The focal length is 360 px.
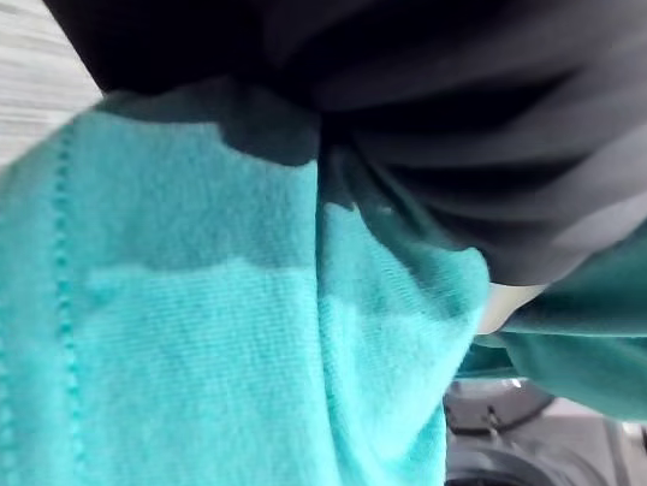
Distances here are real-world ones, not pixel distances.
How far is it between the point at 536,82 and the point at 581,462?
2.315 ft

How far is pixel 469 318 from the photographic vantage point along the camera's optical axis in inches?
3.07

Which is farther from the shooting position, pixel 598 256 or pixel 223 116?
pixel 598 256

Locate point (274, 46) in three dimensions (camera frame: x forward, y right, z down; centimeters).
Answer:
(6.3, -0.8, -3.3)

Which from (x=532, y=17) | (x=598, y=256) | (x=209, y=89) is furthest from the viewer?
(x=598, y=256)

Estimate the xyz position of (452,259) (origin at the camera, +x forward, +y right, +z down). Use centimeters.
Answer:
(7.5, 2.6, 0.4)

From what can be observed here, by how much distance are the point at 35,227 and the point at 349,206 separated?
0.160ft

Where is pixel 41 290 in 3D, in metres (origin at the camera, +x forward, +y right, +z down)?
(0.049, -0.039, 0.007)

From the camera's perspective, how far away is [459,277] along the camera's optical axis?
76mm

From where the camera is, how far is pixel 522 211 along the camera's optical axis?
6.5 cm

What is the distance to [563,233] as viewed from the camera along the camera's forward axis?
2.75 inches

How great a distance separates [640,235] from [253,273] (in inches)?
3.40

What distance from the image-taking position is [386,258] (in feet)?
0.234

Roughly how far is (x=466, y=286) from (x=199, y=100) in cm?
6.2

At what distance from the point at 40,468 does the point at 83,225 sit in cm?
3.3

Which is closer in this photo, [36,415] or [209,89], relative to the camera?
[36,415]

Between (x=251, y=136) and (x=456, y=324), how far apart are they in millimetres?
55

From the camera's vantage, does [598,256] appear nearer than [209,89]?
No

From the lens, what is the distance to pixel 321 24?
2.17 inches

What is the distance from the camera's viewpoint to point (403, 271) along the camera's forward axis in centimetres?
7.2

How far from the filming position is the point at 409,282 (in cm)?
7.3

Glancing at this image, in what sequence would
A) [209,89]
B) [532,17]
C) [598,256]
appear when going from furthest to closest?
[598,256]
[209,89]
[532,17]

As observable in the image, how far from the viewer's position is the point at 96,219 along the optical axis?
5.3 cm
